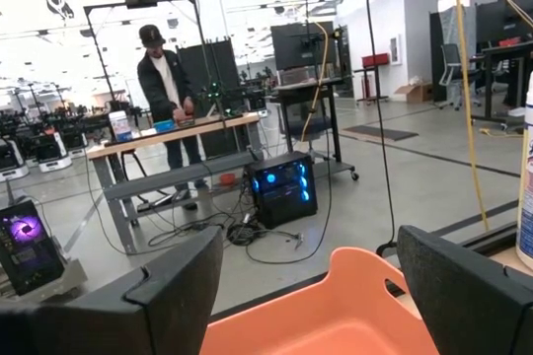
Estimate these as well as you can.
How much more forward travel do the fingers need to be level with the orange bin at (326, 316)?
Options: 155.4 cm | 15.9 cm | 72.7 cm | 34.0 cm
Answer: 15.9 cm
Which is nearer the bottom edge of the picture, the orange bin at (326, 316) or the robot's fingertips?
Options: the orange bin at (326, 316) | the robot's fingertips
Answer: the orange bin at (326, 316)
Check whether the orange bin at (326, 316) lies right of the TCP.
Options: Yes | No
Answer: Yes
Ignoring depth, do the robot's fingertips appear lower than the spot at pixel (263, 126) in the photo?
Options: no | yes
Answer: yes
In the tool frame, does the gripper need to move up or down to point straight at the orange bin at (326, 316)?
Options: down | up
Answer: down
